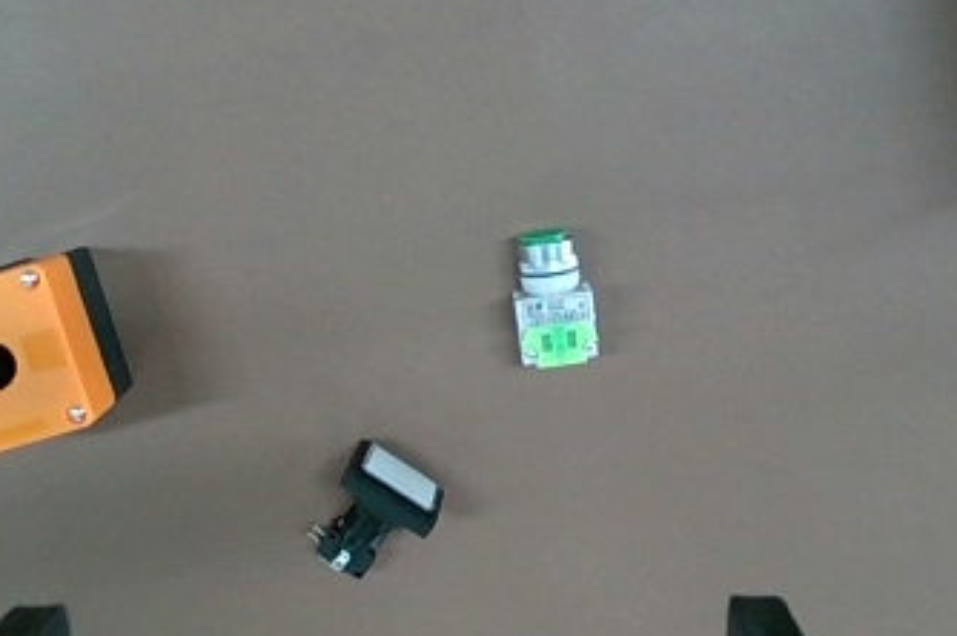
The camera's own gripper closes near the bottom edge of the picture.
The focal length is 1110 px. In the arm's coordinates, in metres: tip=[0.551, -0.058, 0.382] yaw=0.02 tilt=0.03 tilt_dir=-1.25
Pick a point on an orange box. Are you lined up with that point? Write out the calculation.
Orange box: pixel (18, 359)
Going straight down, the gripper lands at: (450, 244)
Offset right in the picture ≈ -0.192 m
Offset up in the picture ≈ -0.038 m
Picture right, in the arm's axes = (cos(yaw), sin(yaw)) = (cos(0.02), sin(0.02)) = (1.000, 0.020)
Picture up, in the arm's axes = (-sin(yaw), cos(yaw)) = (-0.020, 1.000)
Move = offset right × picture right + offset up × picture up = -0.192 × (1.000, 0.020) + (-0.038) × (-0.020, 1.000) = (-0.191, -0.042) m
Target = tip + move = (0.551, -0.058) + (-0.191, -0.042) = (0.360, -0.100) m
Distance to move = √((-0.191)² + (-0.042)²) = 0.196 m
Lined up (within 0.02 m)? 0.196 ≥ 0.02, so no
